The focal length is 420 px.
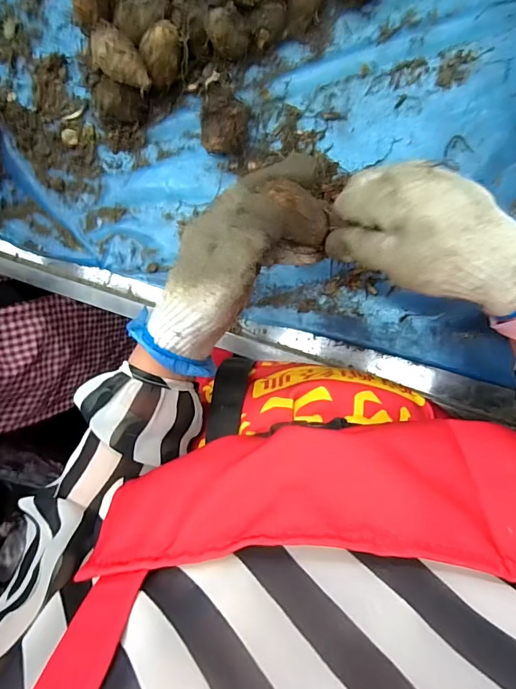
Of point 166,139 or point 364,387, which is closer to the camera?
point 364,387

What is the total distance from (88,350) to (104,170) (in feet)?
0.86

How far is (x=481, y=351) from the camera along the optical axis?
0.41 metres

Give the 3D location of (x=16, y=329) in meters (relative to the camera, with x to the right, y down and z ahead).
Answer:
(-0.289, -0.020, 0.518)

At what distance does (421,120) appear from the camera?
410 mm

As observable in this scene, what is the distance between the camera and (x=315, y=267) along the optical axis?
1.446 ft

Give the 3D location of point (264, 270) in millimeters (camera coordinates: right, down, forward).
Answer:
(7, -81, 452)

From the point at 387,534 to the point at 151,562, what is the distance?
0.10 m

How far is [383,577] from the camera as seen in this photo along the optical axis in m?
0.18

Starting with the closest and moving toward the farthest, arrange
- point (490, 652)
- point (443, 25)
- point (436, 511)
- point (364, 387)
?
point (490, 652) < point (436, 511) < point (364, 387) < point (443, 25)

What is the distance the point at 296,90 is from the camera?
427 millimetres

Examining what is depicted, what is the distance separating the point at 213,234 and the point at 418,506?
20.7 cm

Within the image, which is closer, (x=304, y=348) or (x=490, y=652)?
(x=490, y=652)

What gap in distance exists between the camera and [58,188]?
0.49m

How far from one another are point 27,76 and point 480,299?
552mm

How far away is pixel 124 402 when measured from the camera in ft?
0.98

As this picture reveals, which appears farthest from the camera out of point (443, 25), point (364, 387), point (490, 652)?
point (443, 25)

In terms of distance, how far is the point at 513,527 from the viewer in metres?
0.19

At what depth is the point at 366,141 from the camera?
42.0 centimetres

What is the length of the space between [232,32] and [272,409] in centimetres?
36.6

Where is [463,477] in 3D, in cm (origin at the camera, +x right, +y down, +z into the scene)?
(10.4, 6.7, 21.1)

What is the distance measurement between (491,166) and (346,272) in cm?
17.4

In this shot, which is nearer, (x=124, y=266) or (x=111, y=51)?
(x=111, y=51)
